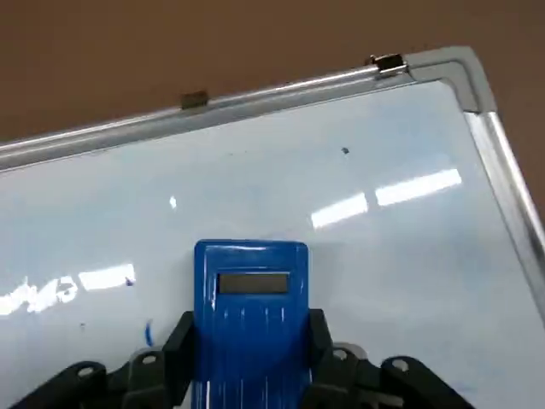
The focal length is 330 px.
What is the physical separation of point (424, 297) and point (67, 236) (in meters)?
0.197

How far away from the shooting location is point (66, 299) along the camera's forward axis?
0.174 m

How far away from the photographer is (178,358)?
112 mm

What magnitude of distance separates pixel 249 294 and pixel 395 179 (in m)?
0.108

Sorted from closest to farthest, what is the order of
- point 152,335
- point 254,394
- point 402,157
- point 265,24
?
point 254,394 < point 152,335 < point 402,157 < point 265,24

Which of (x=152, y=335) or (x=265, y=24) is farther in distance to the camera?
(x=265, y=24)

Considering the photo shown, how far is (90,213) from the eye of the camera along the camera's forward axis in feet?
0.603

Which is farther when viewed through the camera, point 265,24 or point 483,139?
point 265,24

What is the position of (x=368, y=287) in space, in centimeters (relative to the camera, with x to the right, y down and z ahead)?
(5.2, 4.5, 17.8)

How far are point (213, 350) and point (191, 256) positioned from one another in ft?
0.192

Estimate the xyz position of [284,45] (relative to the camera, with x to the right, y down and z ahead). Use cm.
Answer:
(0.8, -10.5, 21.8)

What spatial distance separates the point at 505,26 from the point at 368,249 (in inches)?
7.26

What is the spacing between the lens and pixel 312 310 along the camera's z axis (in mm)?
140

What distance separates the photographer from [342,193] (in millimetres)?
188

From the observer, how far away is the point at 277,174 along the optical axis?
7.47 inches

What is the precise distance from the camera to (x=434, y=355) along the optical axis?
0.171 metres

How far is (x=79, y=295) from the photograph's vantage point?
17.5cm

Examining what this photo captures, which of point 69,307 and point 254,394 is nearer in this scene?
point 254,394

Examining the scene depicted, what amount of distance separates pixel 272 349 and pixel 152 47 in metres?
0.199

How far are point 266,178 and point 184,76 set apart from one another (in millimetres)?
89

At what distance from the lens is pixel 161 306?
0.175m

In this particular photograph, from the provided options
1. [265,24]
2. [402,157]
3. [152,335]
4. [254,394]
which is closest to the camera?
[254,394]

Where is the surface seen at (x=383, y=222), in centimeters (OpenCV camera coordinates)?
(6.2, 1.0, 18.4)
